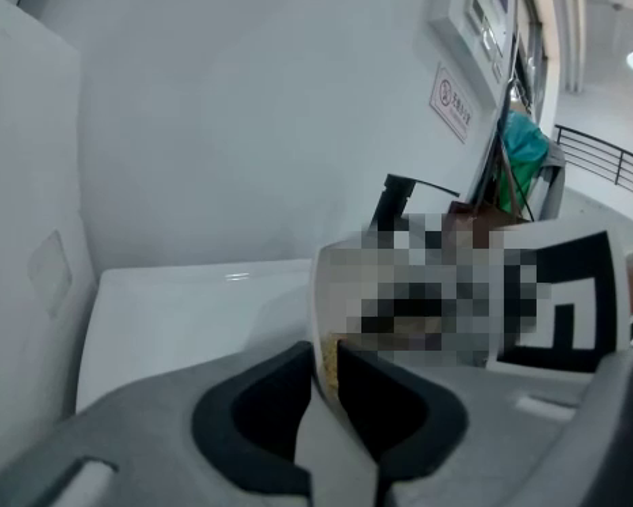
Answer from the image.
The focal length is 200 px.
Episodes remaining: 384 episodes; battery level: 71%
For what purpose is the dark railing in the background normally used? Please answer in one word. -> Safety
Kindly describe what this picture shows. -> The picture shows a gripper's black fingers beside a pale, curved object, with a white surface and pale walls behind it, a black-and-white patterned panel on the right, and a dark railing in the background.
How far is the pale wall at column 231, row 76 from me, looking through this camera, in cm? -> about 17.7 centimetres
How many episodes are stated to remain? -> There are 384 episodes remaining.
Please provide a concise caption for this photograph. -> A gripper with black fingers is positioned at a pale, curved object in a white-walled interior.
